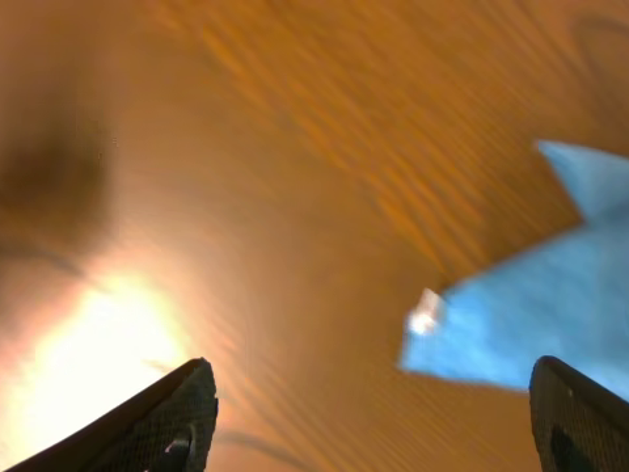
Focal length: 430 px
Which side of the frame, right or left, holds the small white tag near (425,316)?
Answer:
right
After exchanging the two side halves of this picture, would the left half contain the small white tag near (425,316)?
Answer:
yes
